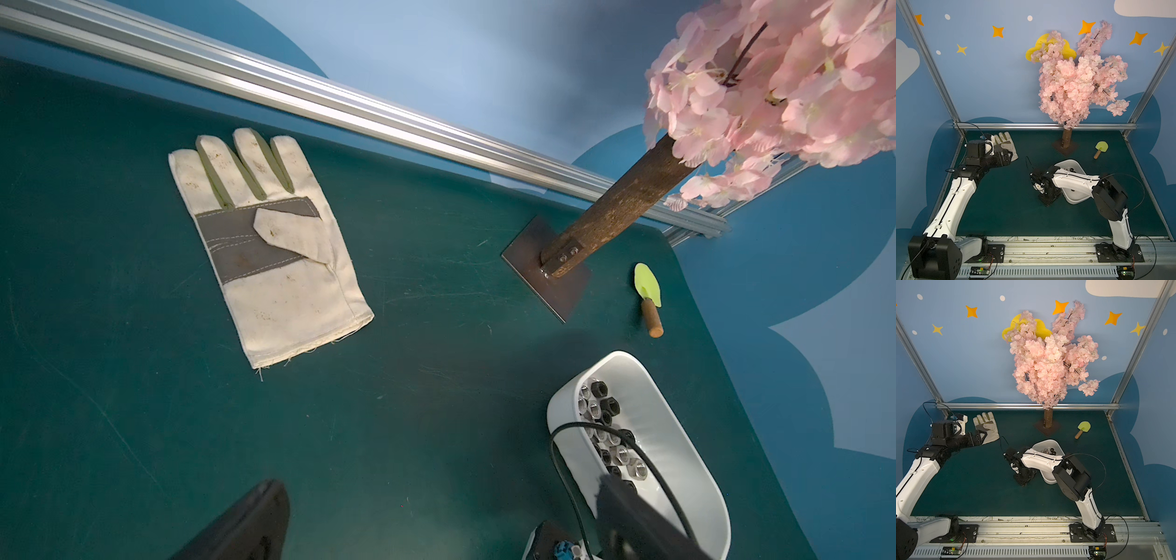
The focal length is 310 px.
Prompt: the depth at the work glove located at [271, 252] in millimeters? Roughly is fine. Spell it out.
Response: three hundred twenty-seven millimetres

Prompt: What direction, left or right, puts the gripper in line with the work glove located at [271, 252]?
Response: left

